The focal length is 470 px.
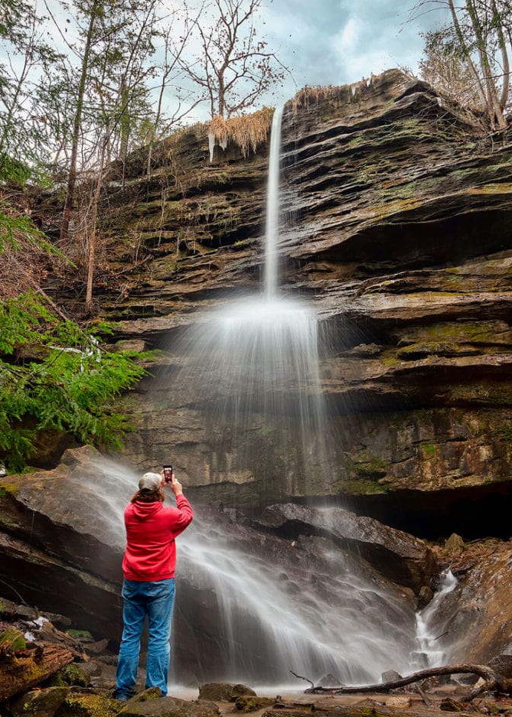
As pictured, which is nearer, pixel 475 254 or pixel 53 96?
pixel 53 96

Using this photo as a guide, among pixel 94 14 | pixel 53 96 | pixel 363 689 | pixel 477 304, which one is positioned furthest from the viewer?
pixel 94 14

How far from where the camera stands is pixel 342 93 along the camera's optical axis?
14748 millimetres

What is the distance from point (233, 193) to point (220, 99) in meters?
6.78

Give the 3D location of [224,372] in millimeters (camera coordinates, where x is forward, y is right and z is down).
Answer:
(9853, -661, 292)

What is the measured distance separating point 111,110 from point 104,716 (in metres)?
14.4

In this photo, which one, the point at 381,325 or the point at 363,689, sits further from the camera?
the point at 381,325

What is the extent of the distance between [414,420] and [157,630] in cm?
658

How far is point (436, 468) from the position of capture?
855 cm

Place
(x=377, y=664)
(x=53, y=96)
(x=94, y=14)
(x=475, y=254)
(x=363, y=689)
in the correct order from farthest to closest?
(x=94, y=14) > (x=475, y=254) > (x=53, y=96) > (x=377, y=664) > (x=363, y=689)

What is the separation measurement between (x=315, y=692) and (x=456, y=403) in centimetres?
581

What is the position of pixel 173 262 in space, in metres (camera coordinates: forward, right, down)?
(13.45, -2.36, -2.72)

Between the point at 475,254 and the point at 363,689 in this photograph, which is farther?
the point at 475,254

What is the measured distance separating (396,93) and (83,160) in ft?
32.3

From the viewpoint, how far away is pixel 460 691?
13.8ft

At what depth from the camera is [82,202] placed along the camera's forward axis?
1511 centimetres

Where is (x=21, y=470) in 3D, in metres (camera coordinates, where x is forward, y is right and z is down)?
(7.72, -3.92, 1.88)

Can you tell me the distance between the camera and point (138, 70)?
1507 centimetres

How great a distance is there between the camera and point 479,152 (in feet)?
36.8

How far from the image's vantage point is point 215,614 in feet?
18.9

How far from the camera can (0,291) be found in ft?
32.3

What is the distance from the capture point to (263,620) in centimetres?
592

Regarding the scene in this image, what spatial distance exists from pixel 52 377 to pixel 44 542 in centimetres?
229
